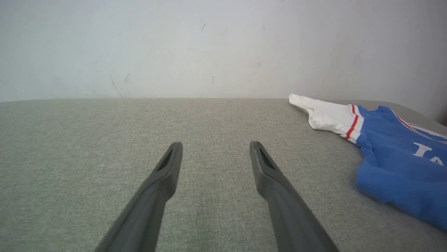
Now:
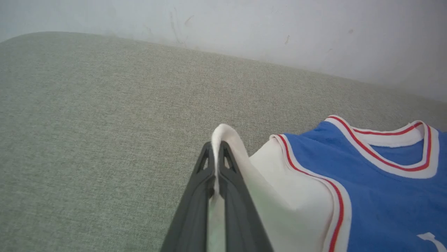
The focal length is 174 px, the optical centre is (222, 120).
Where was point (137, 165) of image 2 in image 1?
[49, 187]
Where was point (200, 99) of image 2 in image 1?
[122, 130]
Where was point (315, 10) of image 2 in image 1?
[226, 53]
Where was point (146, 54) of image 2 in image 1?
[81, 106]
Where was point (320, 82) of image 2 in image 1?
[237, 102]
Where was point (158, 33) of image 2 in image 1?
[101, 93]
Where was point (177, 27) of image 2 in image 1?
[118, 84]
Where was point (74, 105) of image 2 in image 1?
[2, 152]
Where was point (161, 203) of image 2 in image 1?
[66, 213]
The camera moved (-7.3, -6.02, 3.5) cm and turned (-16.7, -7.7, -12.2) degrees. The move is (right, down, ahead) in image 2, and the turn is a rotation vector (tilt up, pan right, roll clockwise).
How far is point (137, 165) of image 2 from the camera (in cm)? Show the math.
In image 1: (49, 187)
Lens distortion: too large to triangulate
Depth ≈ 15.3 cm
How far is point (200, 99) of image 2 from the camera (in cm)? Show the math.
In image 1: (122, 130)
Lens distortion: small
Without the rotation = (122, 130) rotated by (16.7, 7.7, 12.2) degrees = (153, 61)
Shift in x = 153 - 200 = -47 px
Pixels from centre = 153 - 222 = -69 px
Depth = (focal length × move right - pixels from centre × move ahead) / shift = (174 × (-7.3) - (-69) × 3.5) / (-47) = (-1270.2 - (-241.5)) / (-47) = -1028.7 / (-47) = 21.9 cm
